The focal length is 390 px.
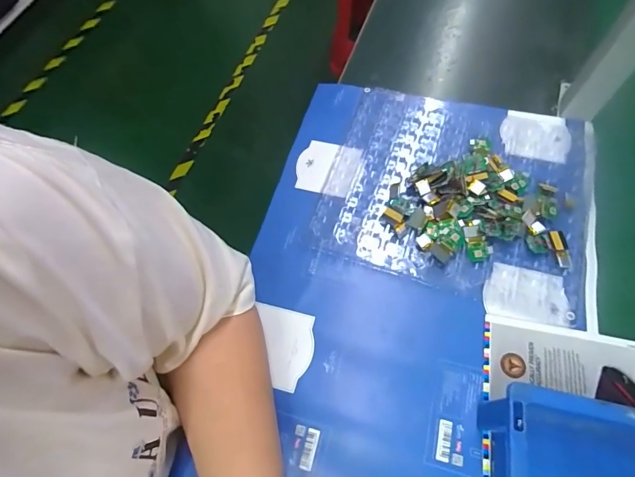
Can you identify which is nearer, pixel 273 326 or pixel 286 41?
pixel 273 326

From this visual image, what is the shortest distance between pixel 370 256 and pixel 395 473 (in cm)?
20.9

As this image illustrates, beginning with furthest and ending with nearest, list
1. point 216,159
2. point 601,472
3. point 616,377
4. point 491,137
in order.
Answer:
point 216,159
point 491,137
point 616,377
point 601,472

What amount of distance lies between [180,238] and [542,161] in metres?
0.44

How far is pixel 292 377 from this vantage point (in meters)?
0.38

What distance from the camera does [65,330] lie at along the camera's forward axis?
18.6 cm

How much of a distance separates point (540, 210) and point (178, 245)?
383mm

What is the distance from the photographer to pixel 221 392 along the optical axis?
328 mm

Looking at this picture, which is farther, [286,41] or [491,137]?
[286,41]

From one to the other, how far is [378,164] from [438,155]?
0.08 metres

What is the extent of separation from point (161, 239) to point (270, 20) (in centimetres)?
193.0

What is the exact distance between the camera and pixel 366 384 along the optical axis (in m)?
0.38

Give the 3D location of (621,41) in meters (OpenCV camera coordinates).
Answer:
(0.322, -0.208, 0.408)

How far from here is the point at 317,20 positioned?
5.531 feet

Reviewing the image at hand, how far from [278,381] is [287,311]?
7.1 cm

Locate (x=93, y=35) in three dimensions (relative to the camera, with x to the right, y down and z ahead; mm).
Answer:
(-1119, -1015, 1924)

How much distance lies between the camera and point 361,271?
425mm

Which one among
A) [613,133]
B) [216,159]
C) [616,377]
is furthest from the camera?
[216,159]

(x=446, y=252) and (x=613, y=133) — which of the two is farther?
(x=613, y=133)

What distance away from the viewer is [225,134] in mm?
1507

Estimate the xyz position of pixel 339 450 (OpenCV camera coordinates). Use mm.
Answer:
(20, 195, 354)

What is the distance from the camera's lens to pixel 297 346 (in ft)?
1.29

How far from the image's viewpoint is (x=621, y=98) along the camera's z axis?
2.243 feet
